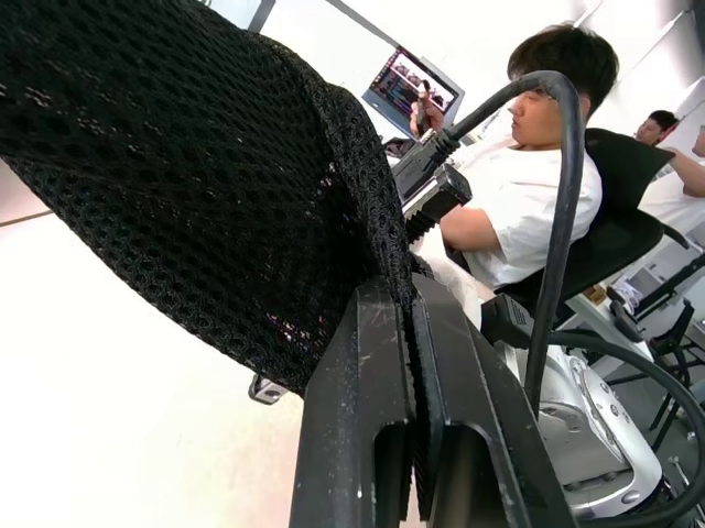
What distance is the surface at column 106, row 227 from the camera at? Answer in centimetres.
Approximately 9.3 centimetres.
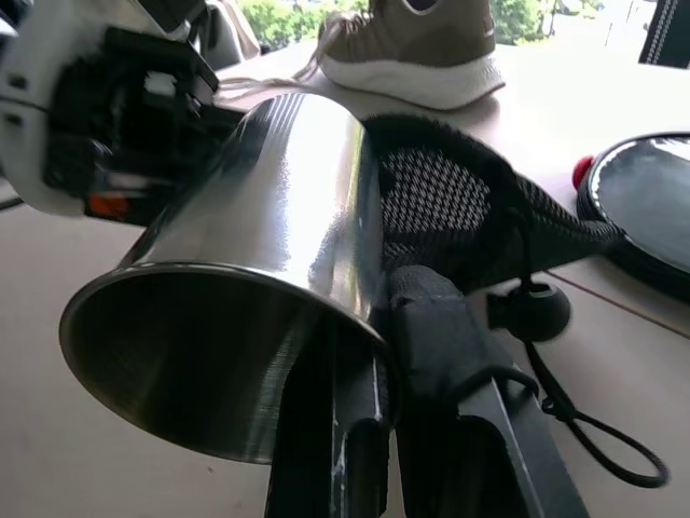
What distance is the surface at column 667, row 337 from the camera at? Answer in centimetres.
Approximately 19.4 centimetres.
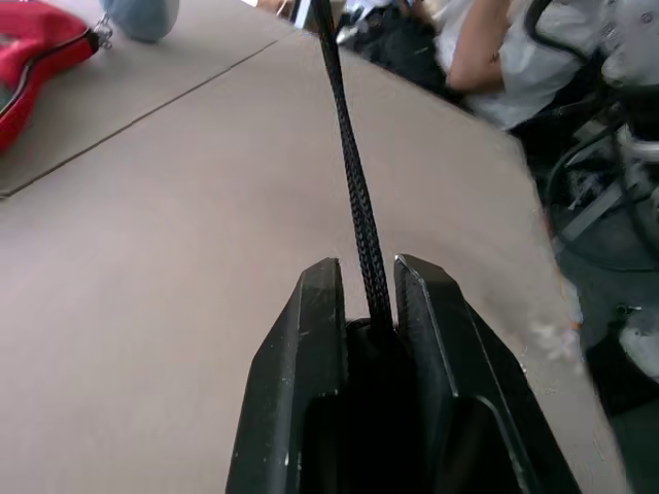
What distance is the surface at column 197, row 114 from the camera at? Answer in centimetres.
Approximately 33.8 centimetres.
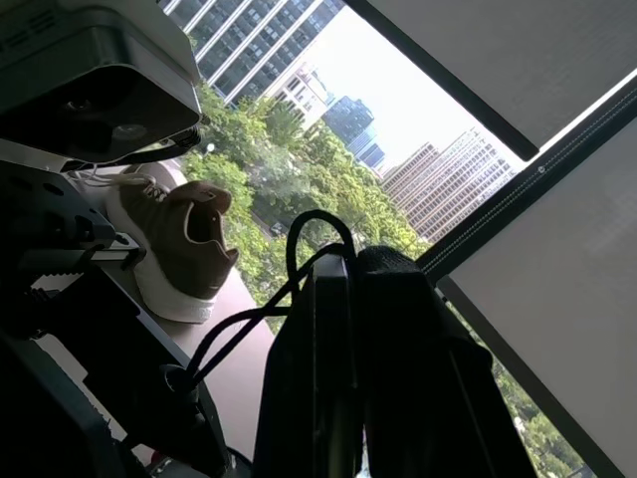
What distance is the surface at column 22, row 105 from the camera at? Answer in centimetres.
Approximately 9.6 centimetres.
